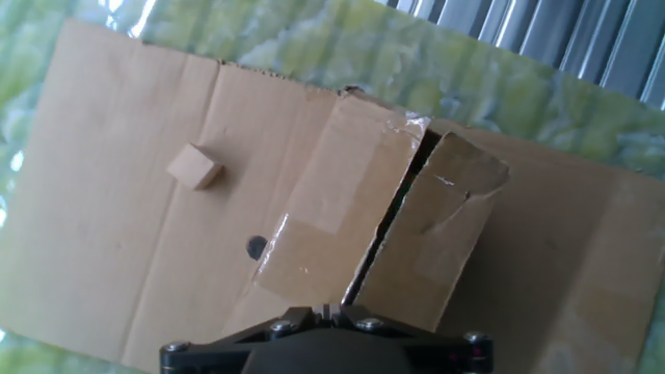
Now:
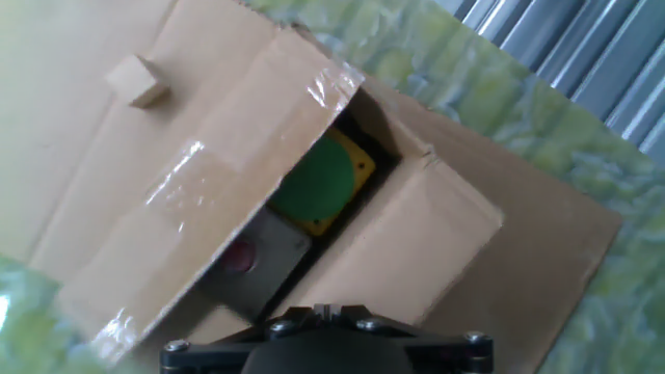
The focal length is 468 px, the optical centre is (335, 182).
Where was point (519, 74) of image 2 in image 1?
[544, 73]
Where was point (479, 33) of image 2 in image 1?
[496, 46]
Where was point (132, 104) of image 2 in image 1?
[195, 188]
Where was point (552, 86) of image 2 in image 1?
[579, 77]
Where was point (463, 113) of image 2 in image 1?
[502, 123]
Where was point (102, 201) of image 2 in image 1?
[183, 286]
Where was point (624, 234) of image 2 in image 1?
out of view
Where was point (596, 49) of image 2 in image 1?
[612, 33]
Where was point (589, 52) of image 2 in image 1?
[606, 37]
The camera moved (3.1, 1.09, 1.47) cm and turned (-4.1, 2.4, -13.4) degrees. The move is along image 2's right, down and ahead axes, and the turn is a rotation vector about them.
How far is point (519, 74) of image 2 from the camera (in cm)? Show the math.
Match in image 1: (544, 73)
Lens distortion: small
With the camera's turn undone = (544, 73) rotated by (4.1, -2.4, 13.4) degrees = (547, 89)
Disparity in x = 547 - 519 = 28 px
Pixels from centre = 547 - 335 = 212 px
Depth = (focal length · move right - pixels from centre · move ahead) / disparity = (468 · 3.1 - 212 · 1.47) / 28 = (1450.8 - 311.64) / 28 = 1139.16 / 28 = 40.7 cm
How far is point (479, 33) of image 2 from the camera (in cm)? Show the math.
Match in image 1: (496, 46)
Lens distortion: small
With the camera's turn undone = (496, 46) rotated by (4.1, -2.4, 13.4) degrees = (509, 51)
Disparity in x = 509 - 479 = 30 px
Pixels from centre = 509 - 335 = 174 px
Depth = (focal length · move right - pixels from centre · move ahead) / disparity = (468 · 3.1 - 174 · 1.47) / 30 = (1450.8 - 255.78) / 30 = 1195.02 / 30 = 39.8 cm
